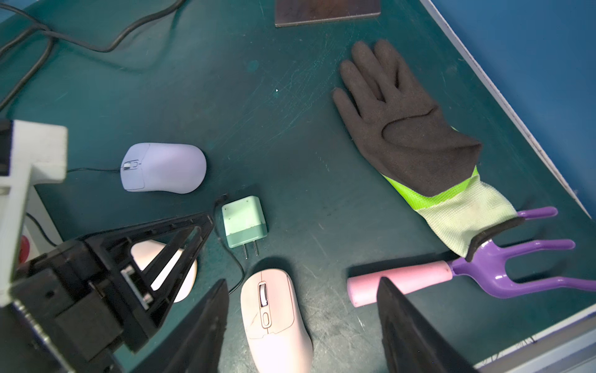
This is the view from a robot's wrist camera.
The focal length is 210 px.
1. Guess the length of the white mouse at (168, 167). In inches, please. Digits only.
4.2
